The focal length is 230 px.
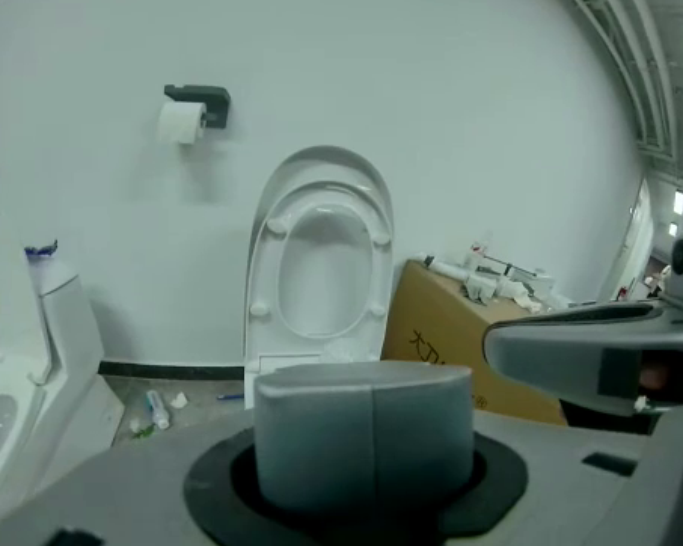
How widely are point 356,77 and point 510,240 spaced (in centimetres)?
102.2

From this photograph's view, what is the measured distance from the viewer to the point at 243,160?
645 millimetres

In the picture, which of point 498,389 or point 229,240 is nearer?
point 498,389

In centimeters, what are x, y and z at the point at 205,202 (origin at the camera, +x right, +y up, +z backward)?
(-43.3, 22.8, -66.2)

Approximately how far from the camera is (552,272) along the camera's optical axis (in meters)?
1.252

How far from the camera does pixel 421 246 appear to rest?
0.907 m

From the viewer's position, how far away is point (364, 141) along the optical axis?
70.8 cm

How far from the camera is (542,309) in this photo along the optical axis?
748 mm

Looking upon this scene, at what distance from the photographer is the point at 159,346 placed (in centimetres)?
80.3

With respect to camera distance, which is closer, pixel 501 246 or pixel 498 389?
pixel 498 389

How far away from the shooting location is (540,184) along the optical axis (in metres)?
0.933

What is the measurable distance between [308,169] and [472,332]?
1.999ft

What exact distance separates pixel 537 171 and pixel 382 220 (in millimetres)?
1046

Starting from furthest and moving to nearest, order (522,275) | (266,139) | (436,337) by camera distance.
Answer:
1. (522,275)
2. (436,337)
3. (266,139)

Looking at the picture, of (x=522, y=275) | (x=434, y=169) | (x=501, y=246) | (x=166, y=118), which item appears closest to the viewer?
(x=166, y=118)

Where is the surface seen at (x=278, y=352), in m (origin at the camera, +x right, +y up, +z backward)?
(-0.166, -0.205, -0.561)

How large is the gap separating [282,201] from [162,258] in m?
0.559

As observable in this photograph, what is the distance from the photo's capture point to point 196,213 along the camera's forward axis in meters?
0.667

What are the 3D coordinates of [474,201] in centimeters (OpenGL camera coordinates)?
(56.9, 31.7, -88.1)

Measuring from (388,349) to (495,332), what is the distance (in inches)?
37.94

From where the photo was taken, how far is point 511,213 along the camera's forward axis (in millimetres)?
949

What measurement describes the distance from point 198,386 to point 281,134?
1.081 metres

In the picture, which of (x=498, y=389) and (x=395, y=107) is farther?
(x=395, y=107)
